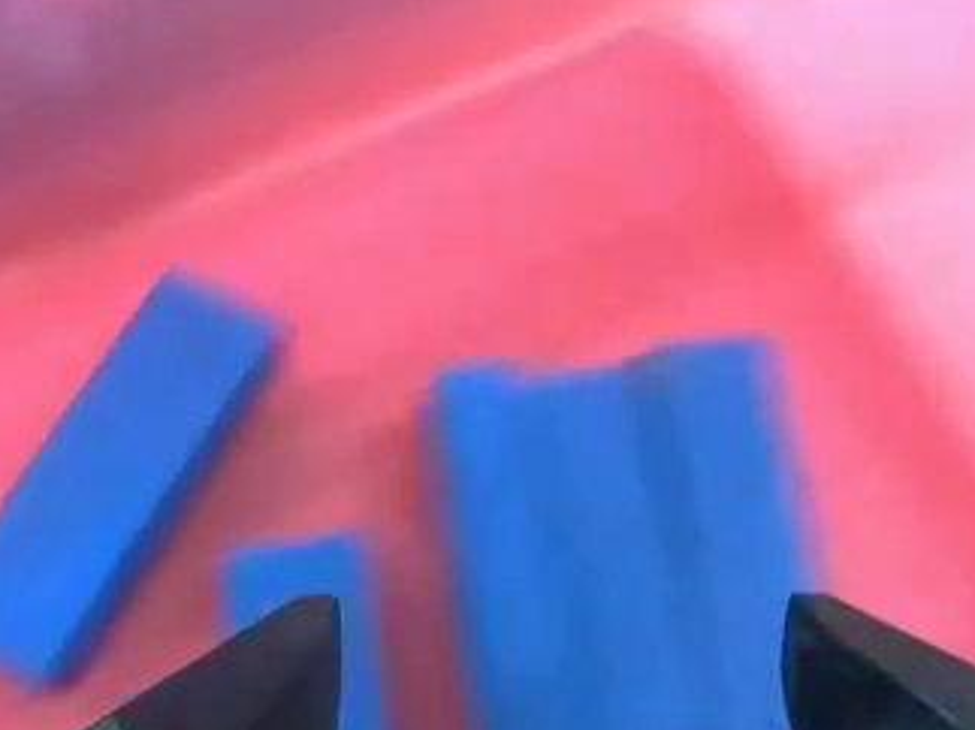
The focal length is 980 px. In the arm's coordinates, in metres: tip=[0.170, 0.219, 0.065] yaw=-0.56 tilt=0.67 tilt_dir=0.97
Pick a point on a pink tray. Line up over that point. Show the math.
Pink tray: at (553, 143)
Spot straight below the gripper: (536, 693)
Error right in the image ≈ 0.007 m
Error up in the image ≈ 0.117 m
Image right, in the arm's axes = (cos(yaw), sin(yaw)) = (cos(-0.56), sin(-0.56)) = (0.847, -0.531)
Image up, in the arm's axes = (-sin(yaw), cos(yaw)) = (0.531, 0.847)
Move = error right * image right + error up * image up = 0.007 * (0.847, -0.531) + 0.117 * (0.531, 0.847) = (0.068, 0.095) m
Goal = tip + move = (0.170, 0.219) + (0.068, 0.095) = (0.238, 0.314) m
Length of the move = sqrt(0.068^2 + 0.095^2) = 0.117 m
Lined up before moving (within 0.02 m)? 0.117 >= 0.02, so no
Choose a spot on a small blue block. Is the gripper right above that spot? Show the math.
Small blue block: at (735, 523)
Spot straight below the gripper: (536, 693)
Error right in the image ≈ 0.035 m
Error up in the image ≈ 0.029 m
Image right, in the arm's axes = (cos(yaw), sin(yaw)) = (cos(-0.56), sin(-0.56)) = (0.847, -0.531)
Image up, in the arm's axes = (-sin(yaw), cos(yaw)) = (0.531, 0.847)
Move = error right * image right + error up * image up = 0.035 * (0.847, -0.531) + 0.029 * (0.531, 0.847) = (0.045, 0.006) m
Goal = tip + move = (0.170, 0.219) + (0.045, 0.006) = (0.215, 0.225) m
Length of the move = sqrt(0.045^2 + 0.006^2) = 0.045 m
Lined up (within 0.02 m)? 0.045 >= 0.02, so no
